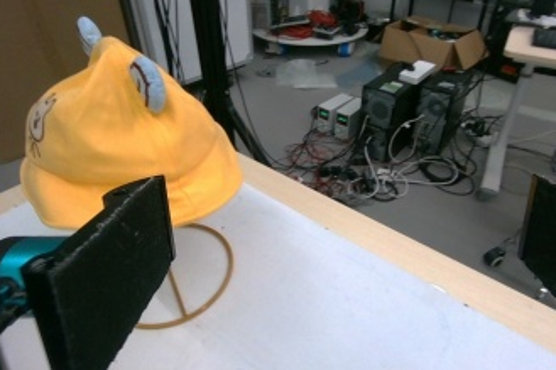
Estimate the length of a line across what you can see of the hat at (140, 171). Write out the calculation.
True span ≈ 16.0 cm
Opposite edges: (39, 99), (201, 216)
Span in pixels = √((201 − 39)² + (216 − 99)²) = 200 px
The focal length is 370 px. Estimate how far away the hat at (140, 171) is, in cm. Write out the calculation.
Depth = focal length × true span ÷ span in pixels = 370 × 16.0 ÷ 200 = 29.6 cm
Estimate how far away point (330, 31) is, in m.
2.81
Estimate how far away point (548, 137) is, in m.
1.94
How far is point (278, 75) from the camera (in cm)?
257.4
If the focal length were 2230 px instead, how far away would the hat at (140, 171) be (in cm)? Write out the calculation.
Depth = focal length × true span ÷ span in pixels = 2230 × 16.0 ÷ 200 = 178.4 cm
